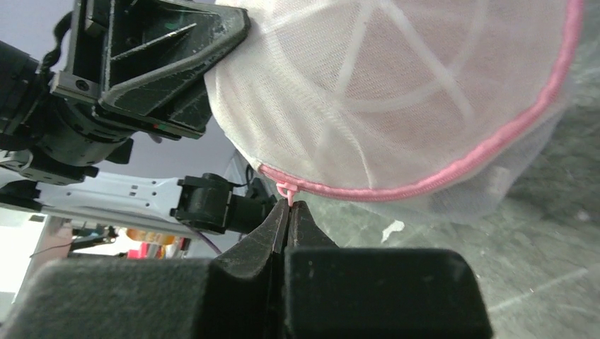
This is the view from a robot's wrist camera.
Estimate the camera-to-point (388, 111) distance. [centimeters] ~12.9 centimetres.
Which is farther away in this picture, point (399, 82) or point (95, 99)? Point (95, 99).
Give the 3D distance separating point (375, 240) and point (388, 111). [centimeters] ~22.8 centimetres.
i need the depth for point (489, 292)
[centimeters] ~22.3 centimetres.
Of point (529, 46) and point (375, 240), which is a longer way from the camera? Point (375, 240).
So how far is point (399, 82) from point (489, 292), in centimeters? ~18.7 centimetres.
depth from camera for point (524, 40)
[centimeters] ~12.4 centimetres.
